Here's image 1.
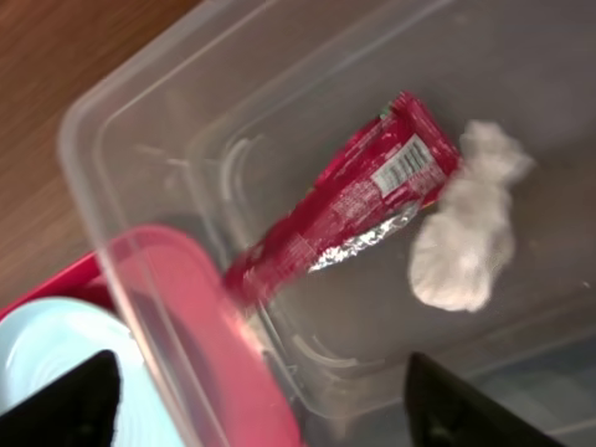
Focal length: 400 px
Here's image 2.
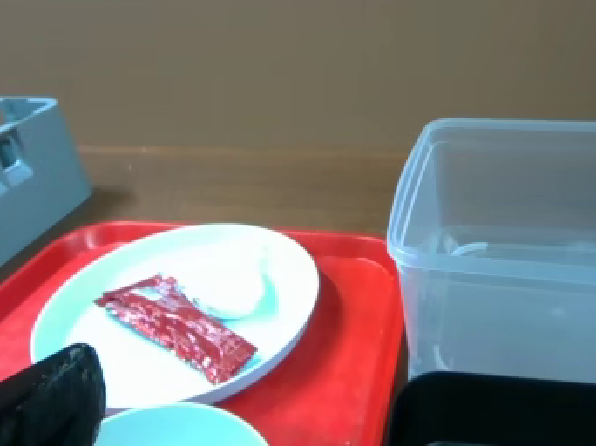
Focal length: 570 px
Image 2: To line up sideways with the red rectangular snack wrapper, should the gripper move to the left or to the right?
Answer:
left
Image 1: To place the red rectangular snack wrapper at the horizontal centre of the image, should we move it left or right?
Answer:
left
